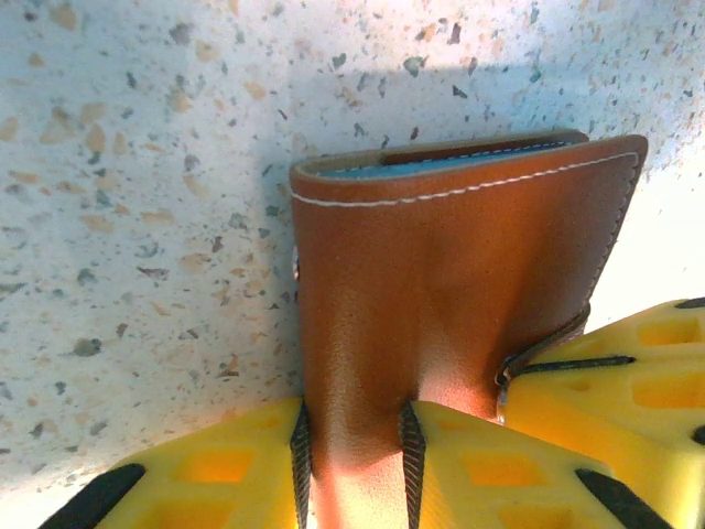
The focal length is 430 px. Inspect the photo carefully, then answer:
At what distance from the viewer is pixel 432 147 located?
81mm

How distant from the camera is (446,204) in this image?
0.067 meters

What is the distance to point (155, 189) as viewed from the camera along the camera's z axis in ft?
0.203

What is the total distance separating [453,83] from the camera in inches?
3.15

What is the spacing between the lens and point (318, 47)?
0.214ft

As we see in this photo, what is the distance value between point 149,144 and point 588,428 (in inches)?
3.19

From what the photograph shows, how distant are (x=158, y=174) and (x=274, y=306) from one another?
0.103 feet

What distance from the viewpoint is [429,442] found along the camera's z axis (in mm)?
69

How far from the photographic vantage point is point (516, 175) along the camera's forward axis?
0.236ft

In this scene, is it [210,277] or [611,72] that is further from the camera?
[611,72]

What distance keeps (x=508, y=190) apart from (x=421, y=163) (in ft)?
0.054

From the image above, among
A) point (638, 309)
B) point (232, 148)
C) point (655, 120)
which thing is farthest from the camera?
point (638, 309)

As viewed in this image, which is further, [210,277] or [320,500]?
[320,500]

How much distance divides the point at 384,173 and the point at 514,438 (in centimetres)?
4.9

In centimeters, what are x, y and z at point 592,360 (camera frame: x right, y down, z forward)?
(4.7, 1.9, 8.3)

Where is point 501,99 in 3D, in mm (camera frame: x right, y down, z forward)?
(31, -34, 88)

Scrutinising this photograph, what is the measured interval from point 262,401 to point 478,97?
75mm

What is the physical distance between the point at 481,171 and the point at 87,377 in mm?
71

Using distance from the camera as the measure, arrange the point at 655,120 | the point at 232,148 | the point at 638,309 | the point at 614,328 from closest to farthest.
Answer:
the point at 232,148 → the point at 614,328 → the point at 655,120 → the point at 638,309

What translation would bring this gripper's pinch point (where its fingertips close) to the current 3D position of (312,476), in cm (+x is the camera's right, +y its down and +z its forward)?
(-1.0, 1.2, 0.0)

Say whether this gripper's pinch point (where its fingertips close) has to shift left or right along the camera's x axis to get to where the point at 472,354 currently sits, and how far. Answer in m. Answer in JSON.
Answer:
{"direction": "right", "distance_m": 0.024}

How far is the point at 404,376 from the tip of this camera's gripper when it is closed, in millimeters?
19

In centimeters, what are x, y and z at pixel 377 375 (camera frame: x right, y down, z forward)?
(0.5, 2.0, 7.8)

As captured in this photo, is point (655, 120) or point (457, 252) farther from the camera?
point (655, 120)

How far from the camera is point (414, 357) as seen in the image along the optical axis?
0.081 m

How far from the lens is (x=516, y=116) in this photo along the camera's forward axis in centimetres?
9.1

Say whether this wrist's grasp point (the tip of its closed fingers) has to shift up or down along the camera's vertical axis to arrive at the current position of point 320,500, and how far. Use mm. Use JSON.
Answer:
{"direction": "down", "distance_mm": 19}
